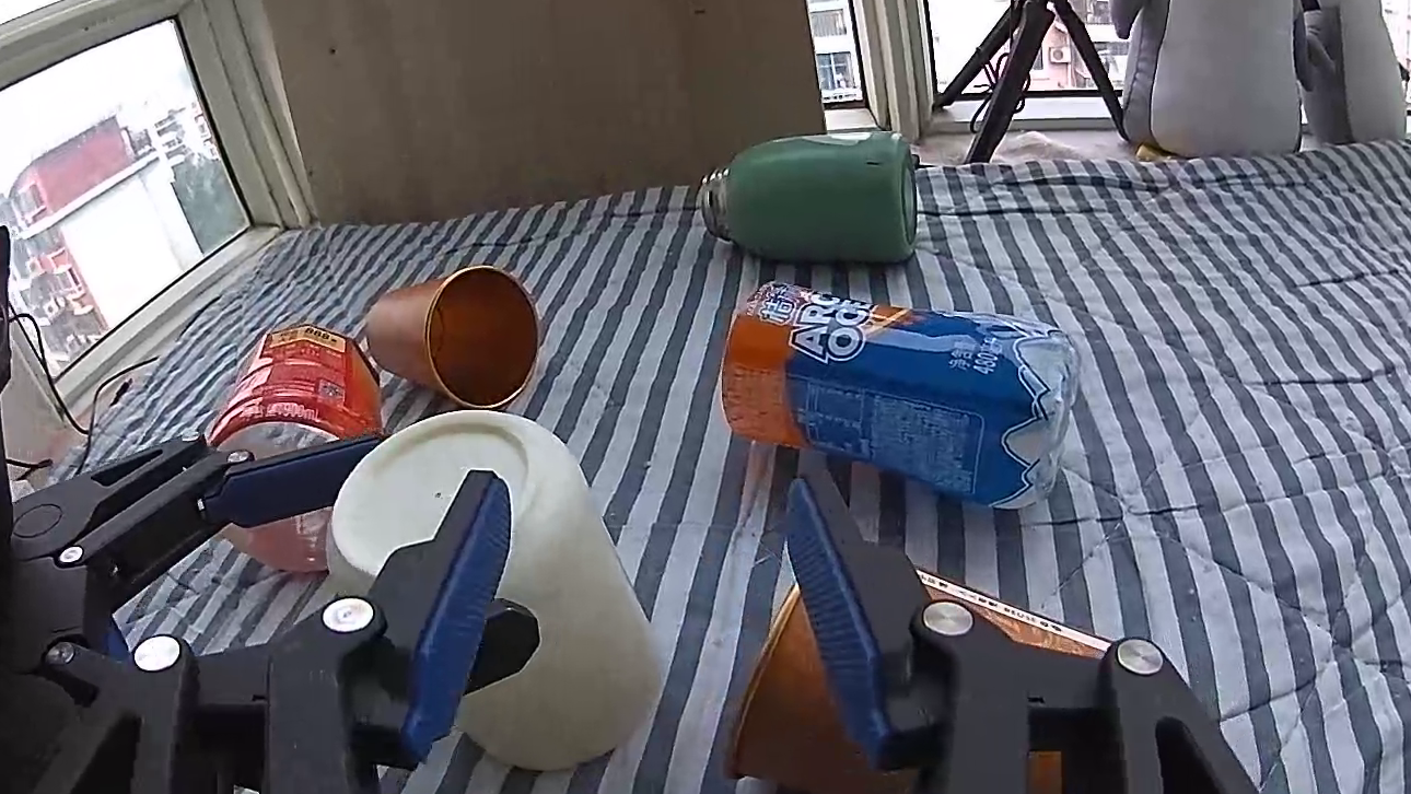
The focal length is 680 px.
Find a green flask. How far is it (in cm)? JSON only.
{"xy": [803, 197], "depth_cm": 36.8}
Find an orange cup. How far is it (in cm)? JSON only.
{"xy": [463, 335], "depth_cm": 36.2}
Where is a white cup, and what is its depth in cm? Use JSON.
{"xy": [590, 685], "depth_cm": 15.8}
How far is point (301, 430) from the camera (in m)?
0.234
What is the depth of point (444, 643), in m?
0.078
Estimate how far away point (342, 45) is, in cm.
60.2
